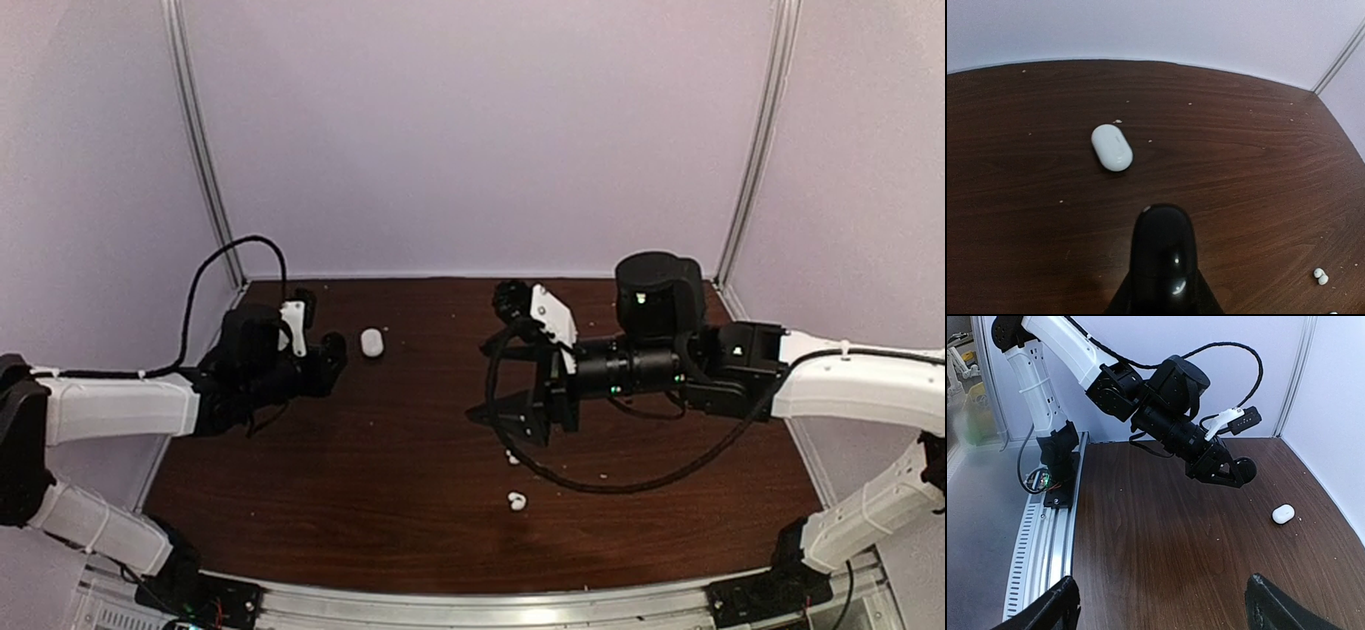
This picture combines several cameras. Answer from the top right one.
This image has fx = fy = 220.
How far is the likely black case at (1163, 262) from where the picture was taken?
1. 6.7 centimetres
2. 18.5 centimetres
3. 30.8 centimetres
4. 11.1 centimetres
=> 1
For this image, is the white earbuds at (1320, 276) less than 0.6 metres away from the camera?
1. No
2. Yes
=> 2
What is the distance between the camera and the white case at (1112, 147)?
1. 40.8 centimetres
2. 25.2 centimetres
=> 2
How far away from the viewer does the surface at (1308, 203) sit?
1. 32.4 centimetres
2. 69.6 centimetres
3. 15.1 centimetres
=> 1
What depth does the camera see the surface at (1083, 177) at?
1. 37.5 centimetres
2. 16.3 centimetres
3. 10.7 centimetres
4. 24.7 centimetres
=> 4
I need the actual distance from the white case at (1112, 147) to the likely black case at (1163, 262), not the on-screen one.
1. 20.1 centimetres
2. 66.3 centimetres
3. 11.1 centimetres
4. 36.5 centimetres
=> 1
